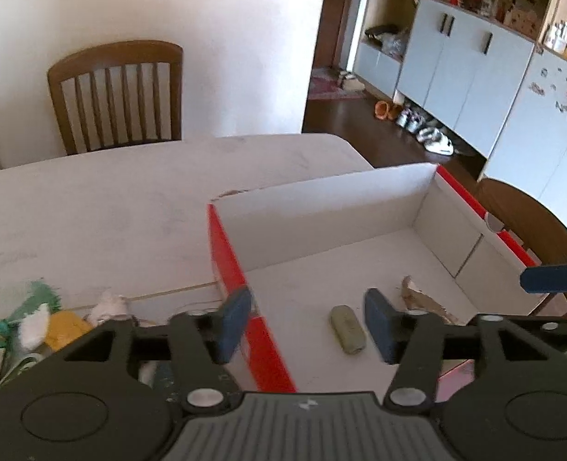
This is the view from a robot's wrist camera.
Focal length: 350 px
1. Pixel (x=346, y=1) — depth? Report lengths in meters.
Estimated at 2.560 meters.
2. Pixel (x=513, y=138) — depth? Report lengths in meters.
Estimated at 1.618 meters.
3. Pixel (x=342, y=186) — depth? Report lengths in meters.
Estimated at 0.359 meters.
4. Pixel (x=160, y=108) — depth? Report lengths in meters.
Estimated at 1.084 meters.
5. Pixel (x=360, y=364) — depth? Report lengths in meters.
Estimated at 0.318 meters.
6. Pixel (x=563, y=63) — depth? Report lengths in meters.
Estimated at 1.171 meters.
